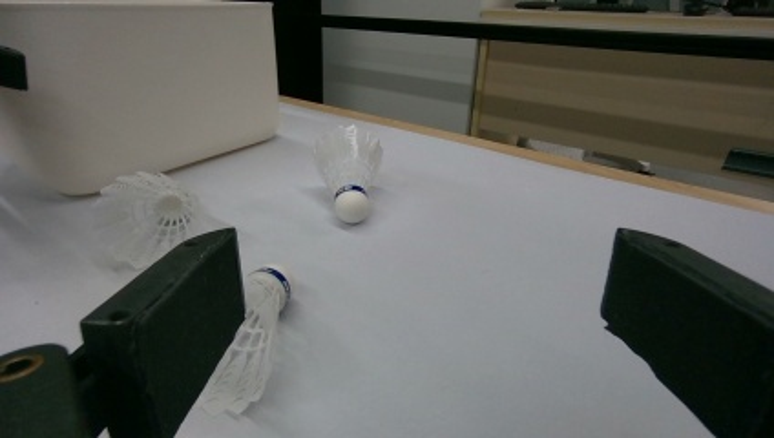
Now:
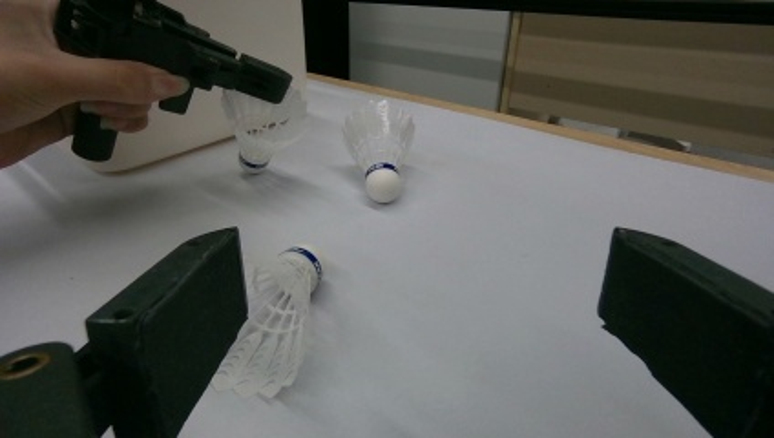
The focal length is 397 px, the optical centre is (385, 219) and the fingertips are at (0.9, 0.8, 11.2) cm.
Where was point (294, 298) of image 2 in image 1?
[263, 317]
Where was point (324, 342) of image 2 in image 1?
[292, 358]
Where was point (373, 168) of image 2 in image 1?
[342, 190]
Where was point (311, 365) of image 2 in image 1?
[279, 381]
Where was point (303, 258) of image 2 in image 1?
[272, 277]
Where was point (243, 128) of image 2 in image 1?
[215, 151]
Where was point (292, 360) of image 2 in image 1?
[260, 377]
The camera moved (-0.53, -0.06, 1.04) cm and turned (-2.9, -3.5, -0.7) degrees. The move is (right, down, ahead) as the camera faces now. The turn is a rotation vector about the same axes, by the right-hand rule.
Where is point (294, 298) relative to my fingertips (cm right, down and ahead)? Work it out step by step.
Match in image 1: (263, 317)
Lens distortion: small
Without the rotation = (263, 317) rotated by (2.9, 3.5, 0.7) degrees = (289, 293)
Disparity in x = 289 − 294 = -5 px, too small to triangulate
Depth by eye ≈ 19.0 cm
Right of the camera = (x − centre x) × depth / focal length = (294 − 385) × 19.0 / 397 = -4.4 cm
Down from the camera = (y − centre y) × depth / focal length = (298 − 219) × 19.0 / 397 = 3.8 cm
Offset = (right, down, depth) − fingertips = (-4.4, 3.8, 19.0) − (0.9, 0.8, 11.2) = (-5.3, 3.0, 7.8) cm
Between the fingers? no
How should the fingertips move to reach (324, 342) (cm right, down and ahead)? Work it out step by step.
Match in image 1: (292, 358)
Lens distortion: small
Without the rotation = (292, 358) rotated by (2.9, 3.5, 0.7) degrees = (317, 333)
Disparity in y = 333 − 342 = -9 px, too small to triangulate
Depth by eye ≈ 18.7 cm
Right of the camera = (x − centre x) × depth / focal length = (324 − 385) × 18.7 / 397 = -2.9 cm
Down from the camera = (y − centre y) × depth / focal length = (342 − 219) × 18.7 / 397 = 5.8 cm
Offset = (right, down, depth) − fingertips = (-2.9, 5.8, 18.7) − (0.9, 0.8, 11.2) = (-3.8, 5.0, 7.5) cm
Between the fingers? no
